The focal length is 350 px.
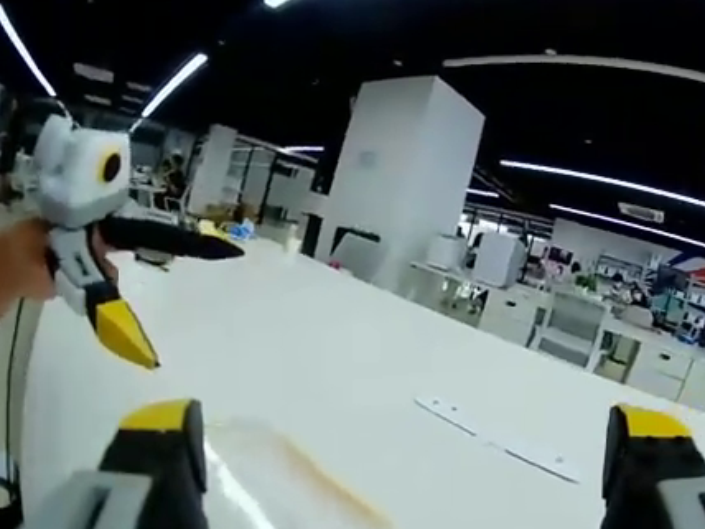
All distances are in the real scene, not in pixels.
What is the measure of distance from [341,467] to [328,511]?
74 mm

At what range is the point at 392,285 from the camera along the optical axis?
3228mm

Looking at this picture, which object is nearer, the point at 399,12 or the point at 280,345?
the point at 280,345

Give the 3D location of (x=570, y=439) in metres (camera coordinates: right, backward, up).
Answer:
(0.356, -0.448, -0.302)

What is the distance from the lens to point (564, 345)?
1915 millimetres

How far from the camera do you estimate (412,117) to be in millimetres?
3086

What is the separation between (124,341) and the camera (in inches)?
6.42

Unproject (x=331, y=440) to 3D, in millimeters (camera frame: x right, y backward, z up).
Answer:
(-31, -391, -217)

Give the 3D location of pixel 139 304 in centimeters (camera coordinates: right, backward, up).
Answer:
(-44.8, -62.4, -8.2)

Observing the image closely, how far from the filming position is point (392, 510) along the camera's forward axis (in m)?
0.286

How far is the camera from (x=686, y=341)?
170.0 centimetres

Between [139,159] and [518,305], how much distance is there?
672.7 centimetres

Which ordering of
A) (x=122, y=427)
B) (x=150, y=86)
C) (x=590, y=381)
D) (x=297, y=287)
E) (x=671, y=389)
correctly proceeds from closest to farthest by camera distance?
(x=122, y=427) < (x=590, y=381) < (x=297, y=287) < (x=671, y=389) < (x=150, y=86)

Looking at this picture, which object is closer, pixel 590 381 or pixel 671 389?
pixel 590 381

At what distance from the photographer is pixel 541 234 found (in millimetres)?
5124

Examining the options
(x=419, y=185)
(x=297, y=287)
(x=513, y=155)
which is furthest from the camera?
(x=513, y=155)

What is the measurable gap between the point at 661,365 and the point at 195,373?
7.709 feet

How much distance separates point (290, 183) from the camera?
5910mm

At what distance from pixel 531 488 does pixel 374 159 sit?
3321 millimetres

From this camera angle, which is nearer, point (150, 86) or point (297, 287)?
point (297, 287)

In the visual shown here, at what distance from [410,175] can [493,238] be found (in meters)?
0.984

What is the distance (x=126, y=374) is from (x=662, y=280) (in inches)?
239.26

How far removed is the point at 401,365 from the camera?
67.9 centimetres
